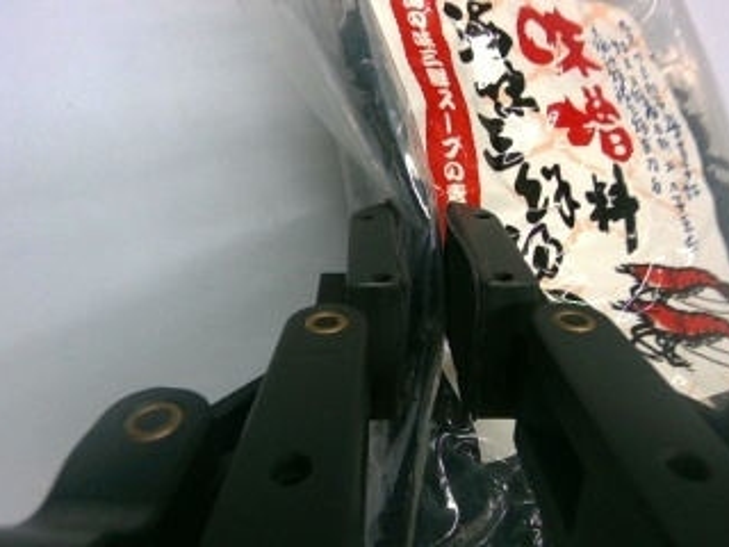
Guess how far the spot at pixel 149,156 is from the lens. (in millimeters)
Looks like 122mm.

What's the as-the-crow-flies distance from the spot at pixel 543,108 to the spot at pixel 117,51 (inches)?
Approximately 4.2in.

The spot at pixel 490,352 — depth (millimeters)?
Somewhere near 80mm.

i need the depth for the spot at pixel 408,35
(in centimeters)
I'd estimate 11.0cm.

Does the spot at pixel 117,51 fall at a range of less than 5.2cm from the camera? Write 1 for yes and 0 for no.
0

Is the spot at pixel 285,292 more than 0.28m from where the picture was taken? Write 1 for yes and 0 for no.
0

